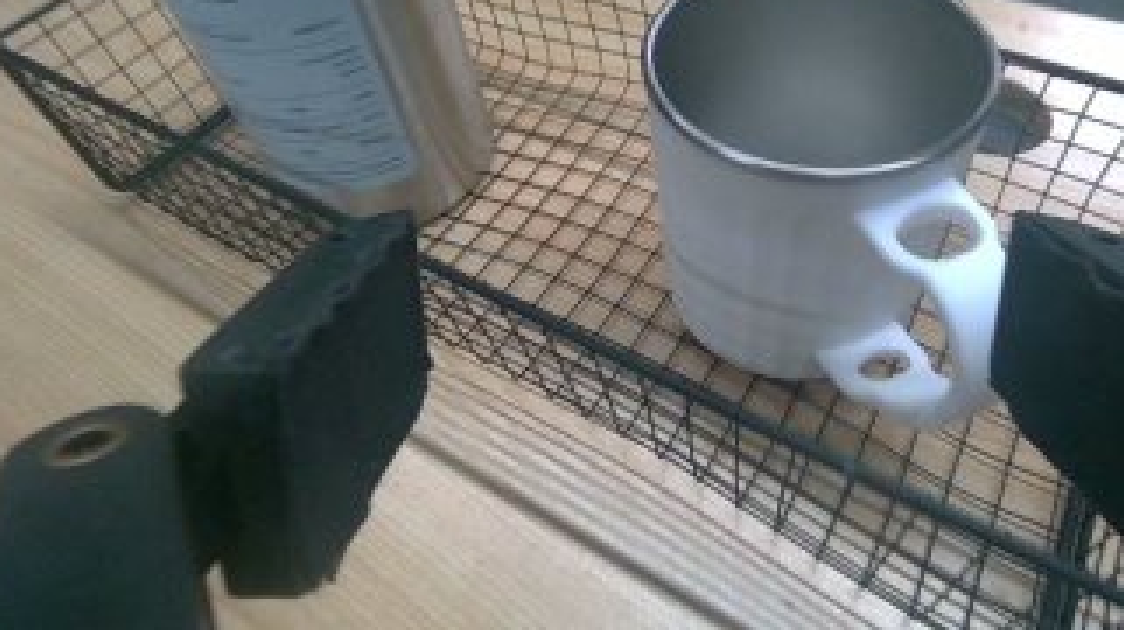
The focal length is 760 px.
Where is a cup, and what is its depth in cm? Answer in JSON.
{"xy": [821, 61], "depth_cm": 23.3}
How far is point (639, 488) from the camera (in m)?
0.223
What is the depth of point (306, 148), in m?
0.255
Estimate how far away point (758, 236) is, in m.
0.182
